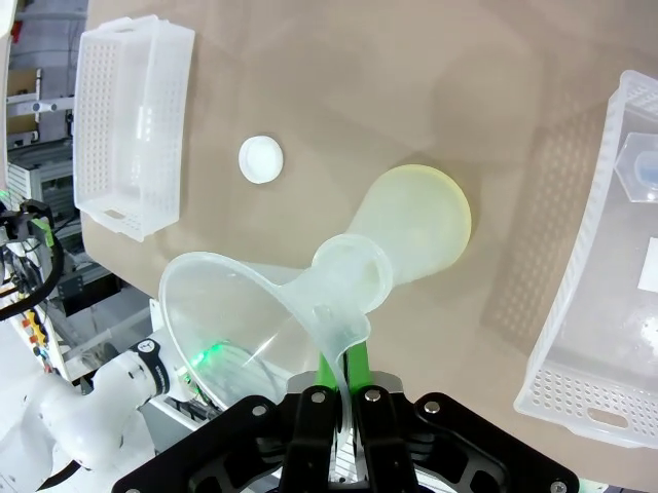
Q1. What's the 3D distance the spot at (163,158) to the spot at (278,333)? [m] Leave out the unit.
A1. 0.368

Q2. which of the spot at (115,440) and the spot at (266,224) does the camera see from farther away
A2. spot at (115,440)

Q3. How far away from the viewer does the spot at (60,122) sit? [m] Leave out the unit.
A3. 1.980

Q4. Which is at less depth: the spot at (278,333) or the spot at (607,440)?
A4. spot at (278,333)

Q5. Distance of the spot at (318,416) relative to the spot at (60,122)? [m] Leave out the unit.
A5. 2.806

